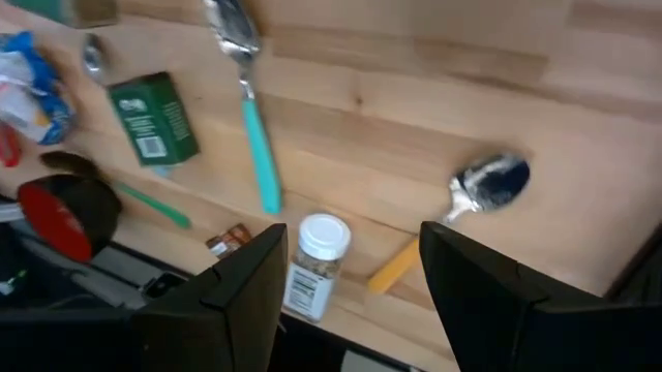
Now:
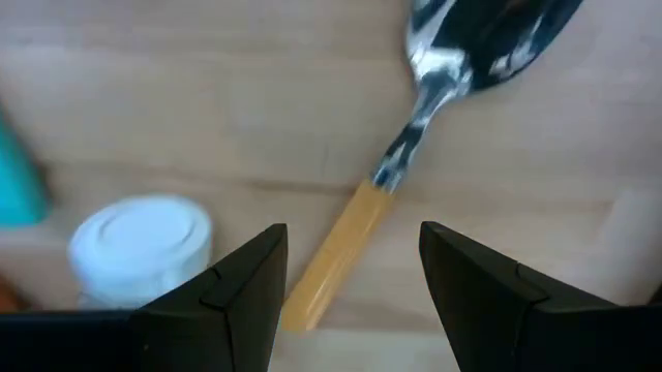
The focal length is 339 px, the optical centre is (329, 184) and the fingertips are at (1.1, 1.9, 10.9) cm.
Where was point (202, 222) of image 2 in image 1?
[347, 232]
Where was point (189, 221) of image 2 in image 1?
[342, 231]
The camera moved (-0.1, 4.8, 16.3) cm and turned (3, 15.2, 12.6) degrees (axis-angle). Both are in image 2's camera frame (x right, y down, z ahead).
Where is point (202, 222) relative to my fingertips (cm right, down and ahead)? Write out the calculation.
In image 1: (347, 232)
Lens distortion: small
With the camera's turn undone = (347, 232) rotated by (-3, -15.2, -12.6) degrees = (269, 256)
Disparity in x = 269 - 202 = 67 px
Pixels from centre = 269 - 329 = -60 px
Depth = (focal length × move right - pixels from centre × move ahead) / disparity = (339 × (-0.1) - (-60) × 16.3) / 67 = (-33.9 - (-978)) / 67 = 944.1 / 67 = 14.1 cm
Right of the camera = (x - centre x) × depth / focal length = (202 - 329) × 14.1 / 339 = -5.3 cm
Down from the camera = (y - centre y) × depth / focal length = (222 - 184) × 14.1 / 339 = 1.6 cm
From the fingertips = (right, down, depth) - fingertips = (-5.3, 1.6, 14.1) - (1.1, 1.9, 10.9) = (-6.4, -0.3, 3.2) cm
Would closing now pinch that exact spot? no
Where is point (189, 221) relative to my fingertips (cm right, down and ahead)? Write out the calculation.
In image 1: (342, 231)
Lens distortion: small
With the camera's turn undone = (342, 231) rotated by (-3, -15.2, -12.6) degrees = (264, 256)
Disparity in x = 264 - 189 = 75 px
Pixels from centre = 264 - 329 = -65 px
Depth = (focal length × move right - pixels from centre × move ahead) / disparity = (339 × (-0.1) - (-65) × 16.3) / 75 = (-33.9 - (-1059.5)) / 75 = 1025.6 / 75 = 13.7 cm
Right of the camera = (x - centre x) × depth / focal length = (189 - 329) × 13.7 / 339 = -5.7 cm
Down from the camera = (y - centre y) × depth / focal length = (221 - 184) × 13.7 / 339 = 1.5 cm
From the fingertips = (right, down, depth) - fingertips = (-5.7, 1.5, 13.7) - (1.1, 1.9, 10.9) = (-6.8, -0.4, 2.8) cm
Would closing now pinch that exact spot? no
